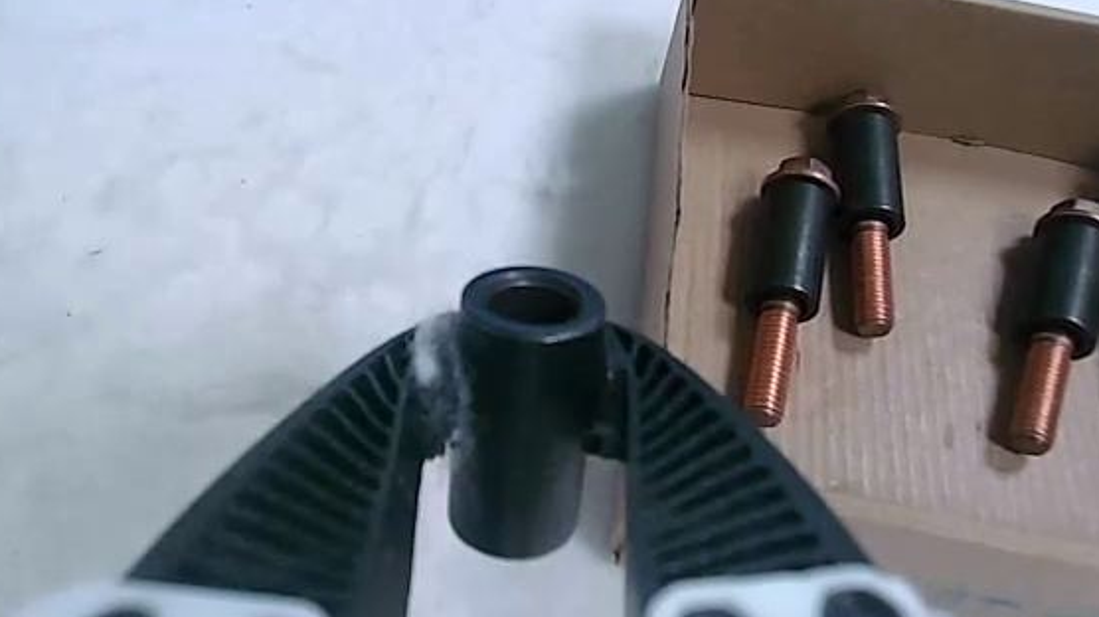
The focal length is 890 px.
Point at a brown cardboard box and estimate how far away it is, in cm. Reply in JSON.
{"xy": [898, 28], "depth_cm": 23.9}
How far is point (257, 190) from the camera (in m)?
0.25
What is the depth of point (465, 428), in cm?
12.1
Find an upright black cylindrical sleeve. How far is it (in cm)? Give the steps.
Position in the image: (526, 432)
Edge pixels: (519, 559), (538, 267)
Apparent size = √((538 − 519)² + (559 − 267)²) = 293 px
Physical size ≈ 4.1 cm
Depth = focal length × physical size ÷ apparent size = 890 × 4.1 ÷ 293 = 12.5 cm
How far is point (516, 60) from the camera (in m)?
0.29
